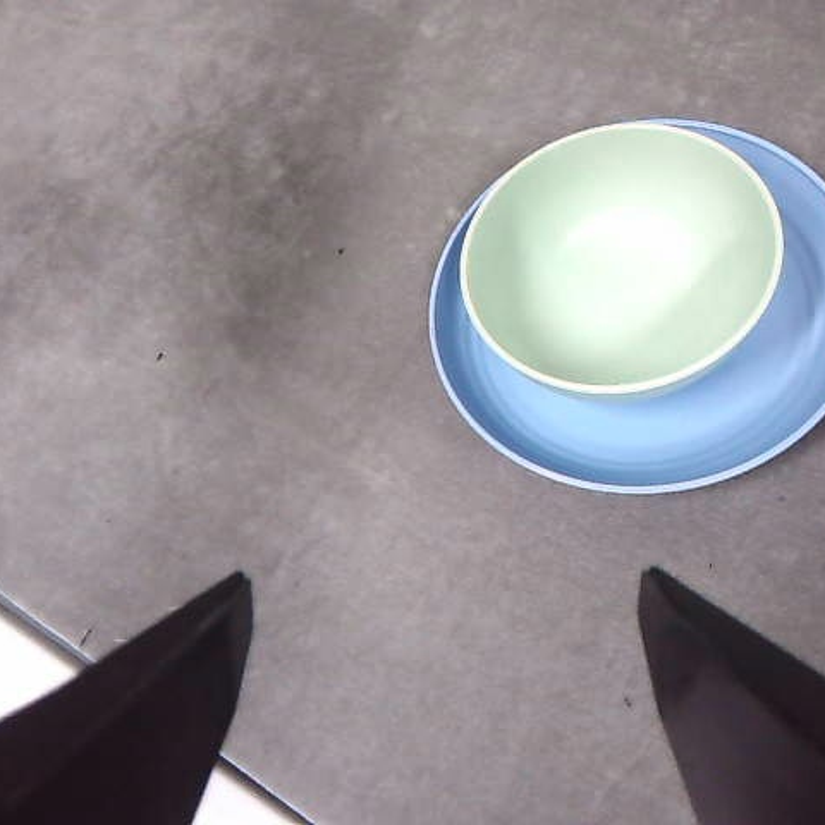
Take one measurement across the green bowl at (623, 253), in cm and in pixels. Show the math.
True size ≈ 14.0 cm
Edges: (461, 258), (781, 258)
Size in pixels = 781 - 461 = 320 px
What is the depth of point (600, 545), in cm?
34.9
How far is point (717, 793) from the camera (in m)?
0.096
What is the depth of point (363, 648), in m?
0.357
